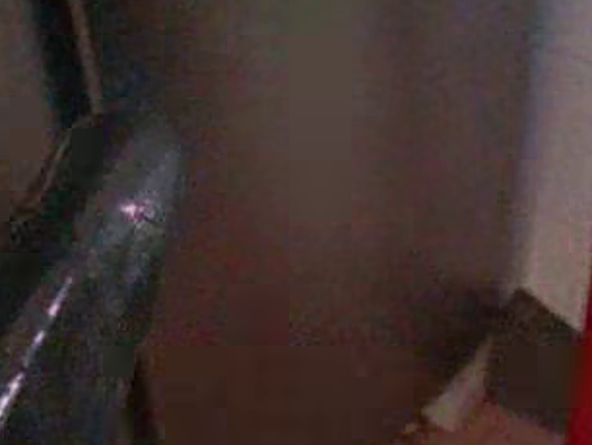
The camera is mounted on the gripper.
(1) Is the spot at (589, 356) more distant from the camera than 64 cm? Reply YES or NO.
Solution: NO
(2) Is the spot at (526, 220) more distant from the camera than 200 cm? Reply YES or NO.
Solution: NO
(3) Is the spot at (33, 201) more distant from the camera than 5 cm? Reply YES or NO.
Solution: YES
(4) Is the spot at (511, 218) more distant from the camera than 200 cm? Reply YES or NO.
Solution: NO
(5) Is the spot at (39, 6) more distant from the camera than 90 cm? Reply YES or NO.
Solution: NO
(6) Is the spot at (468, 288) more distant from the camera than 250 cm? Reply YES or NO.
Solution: NO
